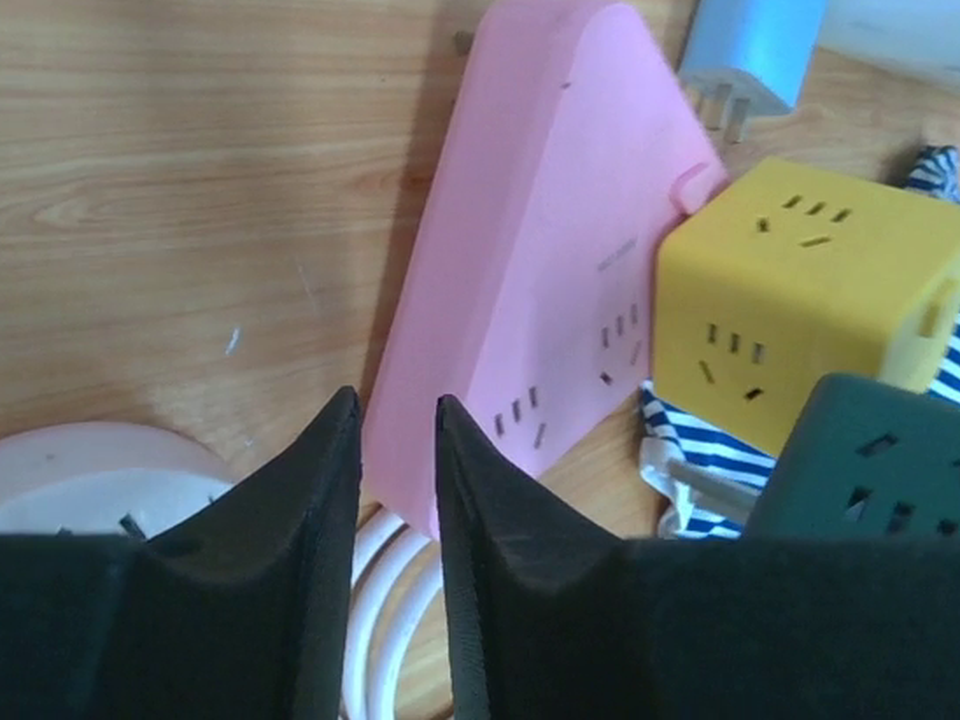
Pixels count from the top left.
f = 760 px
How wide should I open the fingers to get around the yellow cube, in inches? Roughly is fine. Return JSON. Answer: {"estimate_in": 3}
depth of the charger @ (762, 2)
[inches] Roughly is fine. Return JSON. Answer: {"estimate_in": 9}
